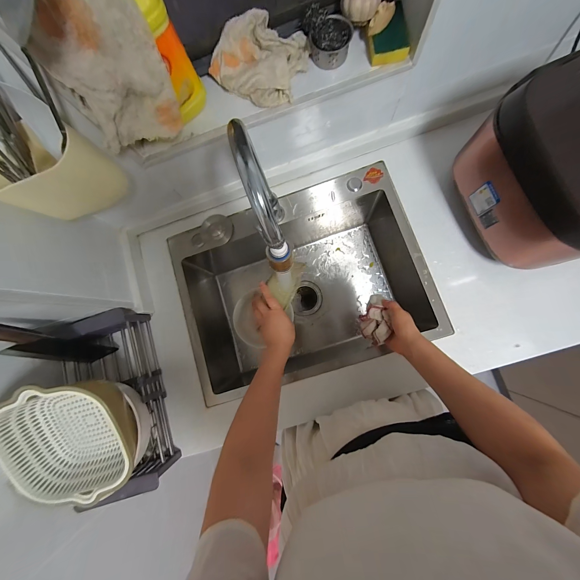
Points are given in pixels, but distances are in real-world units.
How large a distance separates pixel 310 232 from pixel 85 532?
90.5 centimetres

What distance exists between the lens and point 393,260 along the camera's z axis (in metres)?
0.682

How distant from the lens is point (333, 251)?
0.793 meters

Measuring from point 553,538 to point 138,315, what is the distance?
70.5 cm

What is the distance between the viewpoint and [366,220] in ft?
2.466

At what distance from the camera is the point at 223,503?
0.276m

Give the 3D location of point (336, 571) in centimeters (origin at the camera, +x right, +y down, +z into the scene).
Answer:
(3.5, 20.8, 18.1)

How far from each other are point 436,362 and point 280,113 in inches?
20.57

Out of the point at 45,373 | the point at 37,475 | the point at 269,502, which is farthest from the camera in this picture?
the point at 45,373

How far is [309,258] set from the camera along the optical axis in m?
0.792

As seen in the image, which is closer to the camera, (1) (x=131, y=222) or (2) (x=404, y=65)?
(2) (x=404, y=65)

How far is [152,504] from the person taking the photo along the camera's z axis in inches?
26.29

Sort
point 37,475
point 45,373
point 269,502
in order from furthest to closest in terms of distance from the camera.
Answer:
point 45,373, point 37,475, point 269,502

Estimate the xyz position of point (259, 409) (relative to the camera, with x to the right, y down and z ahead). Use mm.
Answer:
(-47, 183, 374)

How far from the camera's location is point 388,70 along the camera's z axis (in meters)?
0.443

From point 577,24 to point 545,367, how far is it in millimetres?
950

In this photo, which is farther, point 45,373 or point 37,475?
point 45,373

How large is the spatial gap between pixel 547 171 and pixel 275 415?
0.552 meters

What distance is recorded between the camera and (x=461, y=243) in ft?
1.873

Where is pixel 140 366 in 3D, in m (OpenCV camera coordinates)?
(-0.372, 0.190, 0.609)

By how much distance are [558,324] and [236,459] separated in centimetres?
72.5

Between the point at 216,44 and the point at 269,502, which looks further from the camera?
the point at 216,44

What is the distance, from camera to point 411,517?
20.0 centimetres
